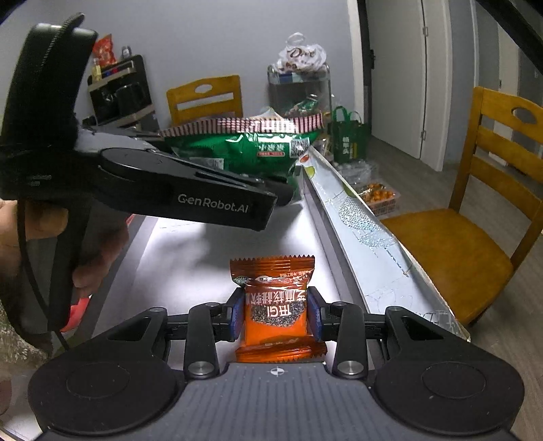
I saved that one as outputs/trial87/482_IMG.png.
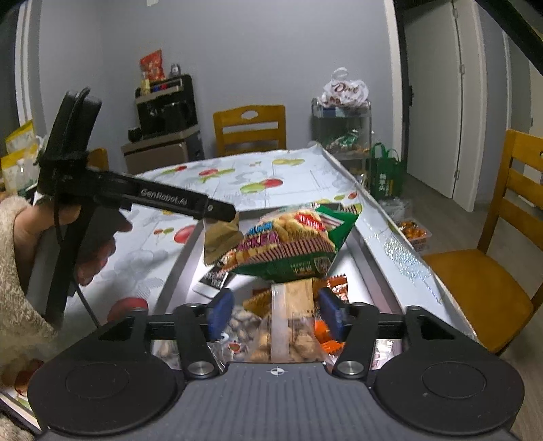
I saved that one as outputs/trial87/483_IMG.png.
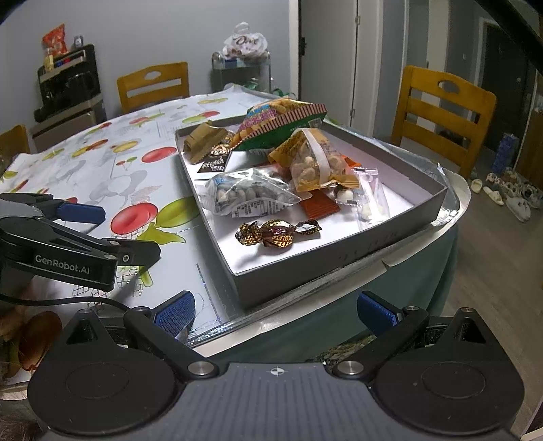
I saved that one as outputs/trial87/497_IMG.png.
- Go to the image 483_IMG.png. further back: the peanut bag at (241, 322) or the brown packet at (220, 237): brown packet
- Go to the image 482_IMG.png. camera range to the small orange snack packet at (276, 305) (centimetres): 13
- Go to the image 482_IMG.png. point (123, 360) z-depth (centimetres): 5
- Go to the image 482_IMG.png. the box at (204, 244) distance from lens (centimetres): 24
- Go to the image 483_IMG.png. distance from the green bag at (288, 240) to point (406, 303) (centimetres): 12
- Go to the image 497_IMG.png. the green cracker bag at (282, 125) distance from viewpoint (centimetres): 25
